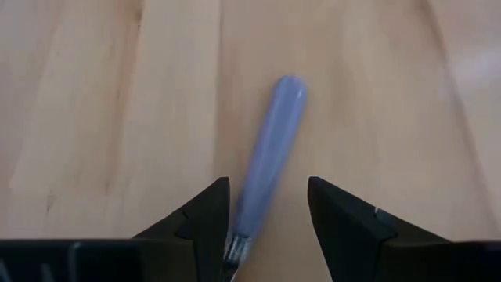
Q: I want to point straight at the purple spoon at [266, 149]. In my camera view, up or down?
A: up
